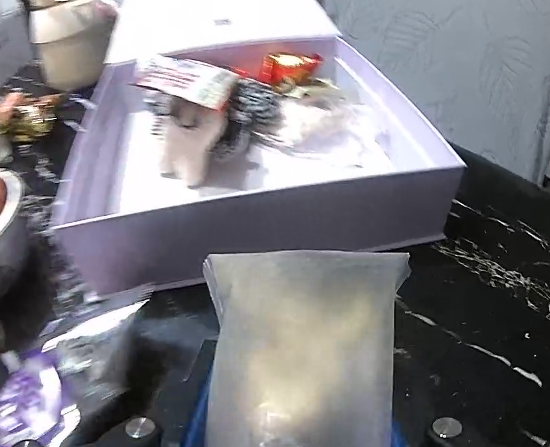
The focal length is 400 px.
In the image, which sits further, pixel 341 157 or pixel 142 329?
pixel 341 157

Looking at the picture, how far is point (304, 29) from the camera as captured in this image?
0.357m

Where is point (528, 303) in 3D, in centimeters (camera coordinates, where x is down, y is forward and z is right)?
(4.6, 20.2, 15.5)

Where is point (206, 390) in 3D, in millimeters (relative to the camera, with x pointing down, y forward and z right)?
(41, 90, -17)

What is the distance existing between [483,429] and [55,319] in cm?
24.1

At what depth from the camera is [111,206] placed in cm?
26.5

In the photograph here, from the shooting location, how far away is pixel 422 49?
51.1cm

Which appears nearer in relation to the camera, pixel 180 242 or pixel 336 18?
pixel 180 242

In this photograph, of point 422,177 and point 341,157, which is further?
point 341,157

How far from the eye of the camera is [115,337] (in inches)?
6.11

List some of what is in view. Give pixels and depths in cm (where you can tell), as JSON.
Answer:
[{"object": "small plush toy", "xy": [194, 136], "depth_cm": 25.4}, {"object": "open lilac box", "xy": [265, 227], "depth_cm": 20.2}, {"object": "frosted clear plastic bag", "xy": [301, 368]}]

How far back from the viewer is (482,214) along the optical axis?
258 millimetres

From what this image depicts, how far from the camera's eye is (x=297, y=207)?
198mm

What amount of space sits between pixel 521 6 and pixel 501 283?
0.444 meters

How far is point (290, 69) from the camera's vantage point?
32.4 cm

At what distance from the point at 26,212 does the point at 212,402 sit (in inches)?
10.48

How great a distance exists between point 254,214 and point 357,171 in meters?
0.119

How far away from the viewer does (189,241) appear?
0.197 m
